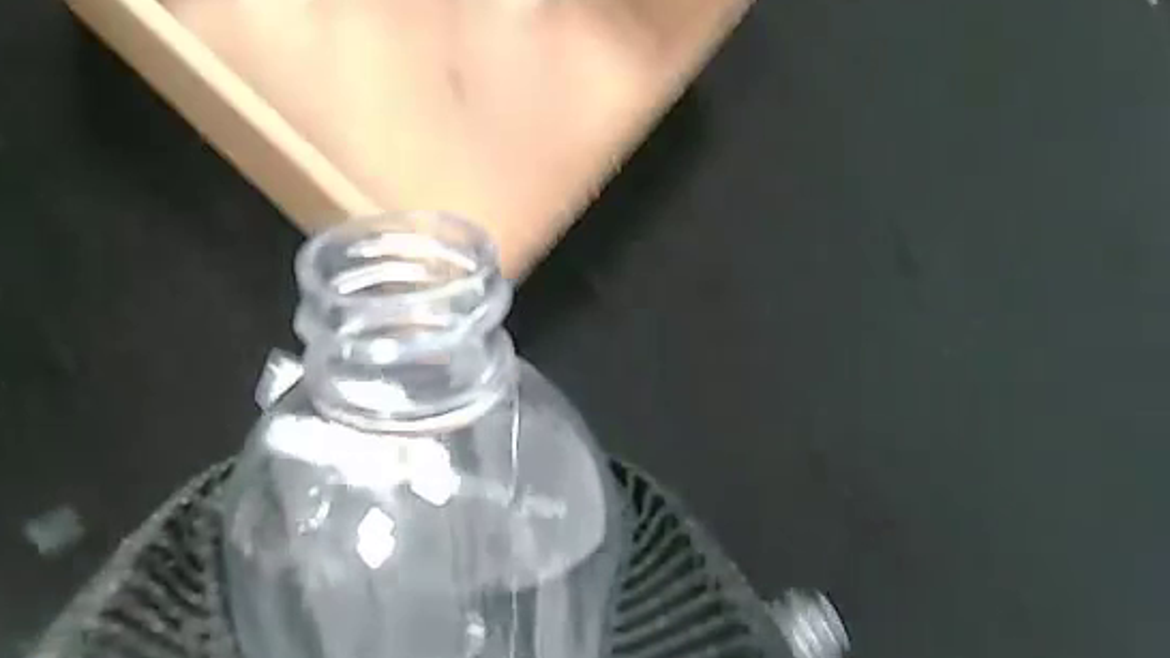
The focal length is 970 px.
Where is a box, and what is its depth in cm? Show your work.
Position in the image: (348, 121)
Endpoints: (116, 51), (705, 59)
Span in pixels = √((705 - 116)² + (59 - 51)²) = 589 px
Actual span ≈ 18.5 cm
Distance = focal length × actual span / span in pixels = 970 × 18.5 / 589 = 30.5 cm
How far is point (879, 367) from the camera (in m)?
0.356
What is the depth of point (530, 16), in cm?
34.1
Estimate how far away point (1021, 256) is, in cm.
37.9
